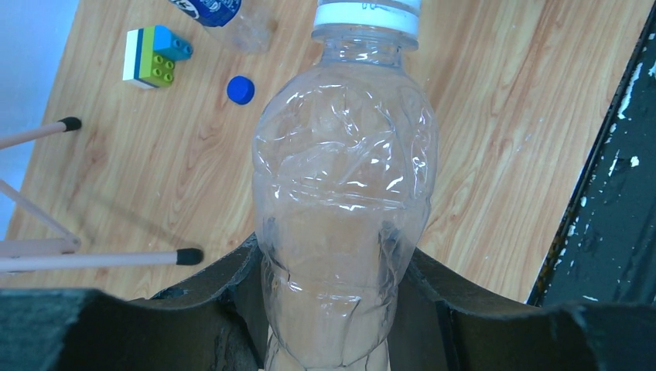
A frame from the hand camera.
The depth of the blue cap at (240, 85) is 36.6 centimetres.
From where the picture was taken, the bottle at (345, 138) is about 8.7 centimetres away.
The real width of the blue cap at (240, 85) is roughly 3.1 centimetres.
